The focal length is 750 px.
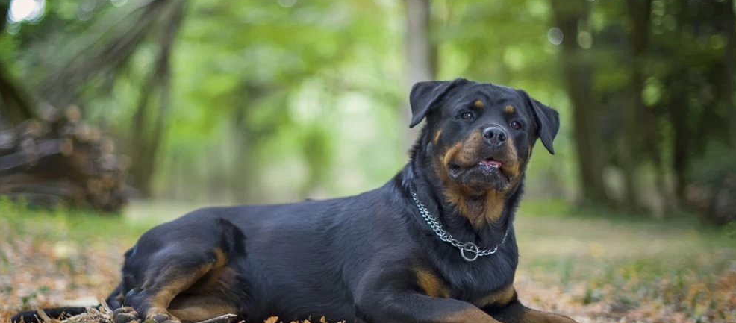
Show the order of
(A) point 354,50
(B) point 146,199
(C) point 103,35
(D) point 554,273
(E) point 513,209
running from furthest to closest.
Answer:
(A) point 354,50
(B) point 146,199
(C) point 103,35
(D) point 554,273
(E) point 513,209

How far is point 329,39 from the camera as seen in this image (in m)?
23.3

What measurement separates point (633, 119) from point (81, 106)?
12.7 m

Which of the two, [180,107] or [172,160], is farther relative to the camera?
[172,160]

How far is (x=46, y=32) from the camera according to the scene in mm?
15604

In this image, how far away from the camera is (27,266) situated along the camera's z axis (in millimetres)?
7534

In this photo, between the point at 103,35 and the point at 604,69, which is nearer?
the point at 103,35

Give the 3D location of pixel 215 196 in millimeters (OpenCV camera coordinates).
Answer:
(-5864, 1345, 28262)

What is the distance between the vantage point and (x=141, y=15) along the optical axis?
14256 mm

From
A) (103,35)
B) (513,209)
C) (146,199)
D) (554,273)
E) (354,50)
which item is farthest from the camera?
(354,50)

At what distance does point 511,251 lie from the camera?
4.93 metres

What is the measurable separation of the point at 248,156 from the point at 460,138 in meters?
23.6

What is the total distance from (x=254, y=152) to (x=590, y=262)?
1928cm

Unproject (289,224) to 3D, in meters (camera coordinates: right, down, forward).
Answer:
(-0.55, 0.44, 5.12)

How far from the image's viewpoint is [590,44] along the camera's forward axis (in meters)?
20.8

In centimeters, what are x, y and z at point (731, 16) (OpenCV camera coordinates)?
(681, -272, 1462)

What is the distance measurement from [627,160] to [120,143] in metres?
15.2

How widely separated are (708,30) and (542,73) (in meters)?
3.92

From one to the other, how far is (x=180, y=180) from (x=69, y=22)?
14.3 meters

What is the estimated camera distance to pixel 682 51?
1715 centimetres

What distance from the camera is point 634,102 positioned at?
18276 mm

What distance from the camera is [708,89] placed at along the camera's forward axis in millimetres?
20498

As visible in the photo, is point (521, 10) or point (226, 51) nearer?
point (521, 10)
